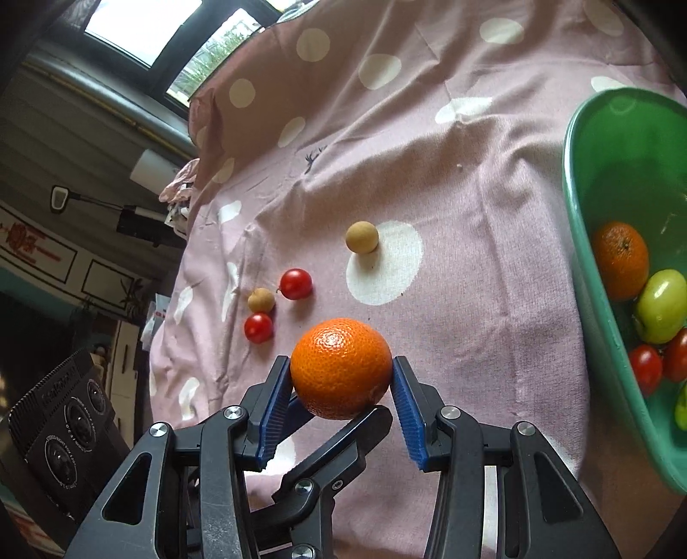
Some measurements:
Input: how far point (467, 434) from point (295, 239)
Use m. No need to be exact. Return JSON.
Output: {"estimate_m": 0.24}
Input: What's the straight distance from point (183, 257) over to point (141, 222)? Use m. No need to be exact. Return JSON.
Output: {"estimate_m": 0.92}
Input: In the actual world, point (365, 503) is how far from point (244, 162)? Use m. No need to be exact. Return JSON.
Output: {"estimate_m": 0.57}
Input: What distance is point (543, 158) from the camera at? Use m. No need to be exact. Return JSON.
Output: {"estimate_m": 0.12}
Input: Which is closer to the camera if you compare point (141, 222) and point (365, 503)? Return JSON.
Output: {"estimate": "point (365, 503)"}
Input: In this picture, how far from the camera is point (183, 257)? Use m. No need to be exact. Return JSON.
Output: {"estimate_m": 0.49}
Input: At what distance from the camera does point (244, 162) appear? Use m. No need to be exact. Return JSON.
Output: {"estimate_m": 0.47}
